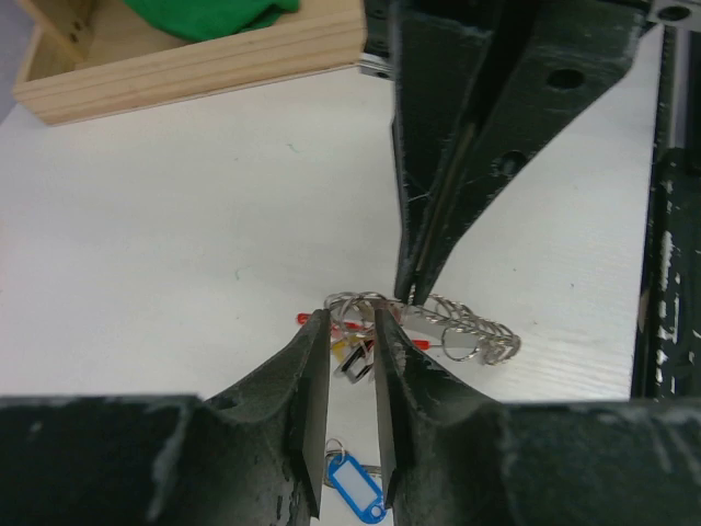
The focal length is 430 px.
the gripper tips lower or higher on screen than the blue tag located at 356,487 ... higher
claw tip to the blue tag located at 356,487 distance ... 19 cm
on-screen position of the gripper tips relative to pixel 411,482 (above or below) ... above
